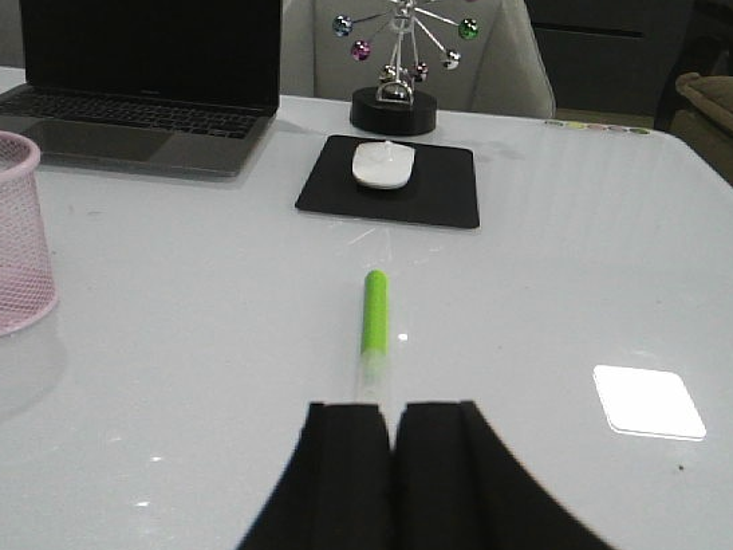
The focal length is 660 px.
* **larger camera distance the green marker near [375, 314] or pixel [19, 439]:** The green marker near [375, 314]
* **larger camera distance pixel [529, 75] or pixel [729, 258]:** Pixel [529, 75]
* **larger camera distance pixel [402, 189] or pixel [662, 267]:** Pixel [402, 189]
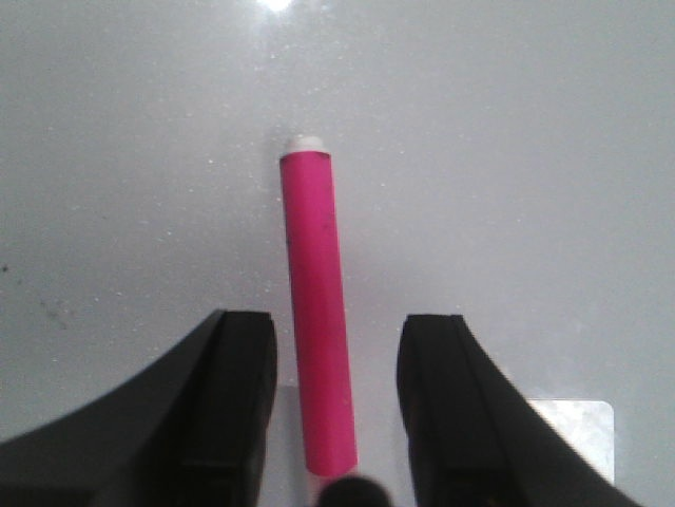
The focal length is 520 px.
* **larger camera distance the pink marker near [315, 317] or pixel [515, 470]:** The pink marker near [315, 317]
